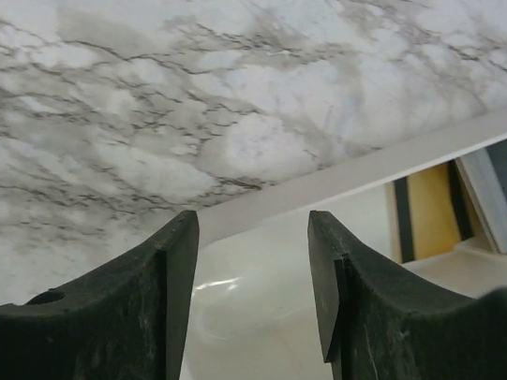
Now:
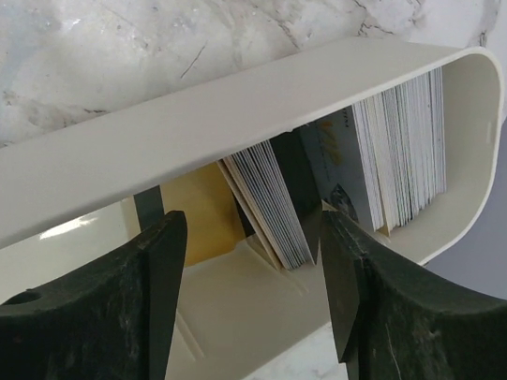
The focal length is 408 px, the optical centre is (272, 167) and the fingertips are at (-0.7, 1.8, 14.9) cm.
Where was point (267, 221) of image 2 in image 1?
[489, 215]
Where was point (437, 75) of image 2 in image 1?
out of view
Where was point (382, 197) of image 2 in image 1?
out of view
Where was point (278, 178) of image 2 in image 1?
[495, 183]
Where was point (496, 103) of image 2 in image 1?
out of view
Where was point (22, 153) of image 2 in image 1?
[339, 170]
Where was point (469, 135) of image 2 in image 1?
out of view
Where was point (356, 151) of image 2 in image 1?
out of view
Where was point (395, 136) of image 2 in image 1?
out of view
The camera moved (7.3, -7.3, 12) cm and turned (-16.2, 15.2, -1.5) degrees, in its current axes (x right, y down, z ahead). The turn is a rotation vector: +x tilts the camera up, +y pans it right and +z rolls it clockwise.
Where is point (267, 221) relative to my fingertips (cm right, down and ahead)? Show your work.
Same point in image 1: (489, 215)
Lens distortion: small
Corrected for the turn = (489, 215) rotated by (16.2, -15.2, 1.5) degrees = (365, 103)
Parallax in y = 103 - 221 = -118 px
Pixels from centre = 103 - 167 = -64 px
Depth = (focal length * move down - pixels from centre * move ahead) / parallax = (408 * (-7.3) - (-64) * 12) / (-118) = (-2978.4 - (-768)) / (-118) = -2210.4 / (-118) = 18.7 cm
Right of the camera = (x - centre x) * depth / focal length = (267 - 272) * 18.7 / 408 = -0.2 cm
Down from the camera = (y - centre y) * depth / focal length = (221 - 167) * 18.7 / 408 = 2.5 cm
From the fingertips = (right, down, depth) - fingertips = (-0.2, 2.5, 18.7) - (-0.7, 1.8, 14.9) = (0.5, 0.7, 3.8) cm
Between the fingers? no
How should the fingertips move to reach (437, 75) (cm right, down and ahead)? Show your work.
Same point in image 1: out of view, so can't triangulate
Depth ~ 19.4 cm
Right of the camera = (x - centre x) * depth / focal length = (437 - 272) * 19.4 / 408 = 7.8 cm
Down from the camera = (y - centre y) * depth / focal length = (75 - 167) * 19.4 / 408 = -4.4 cm
From the fingertips = (right, down, depth) - fingertips = (7.8, -4.4, 19.4) - (-0.7, 1.8, 14.9) = (8.5, -6.2, 4.5) cm
Between the fingers? no
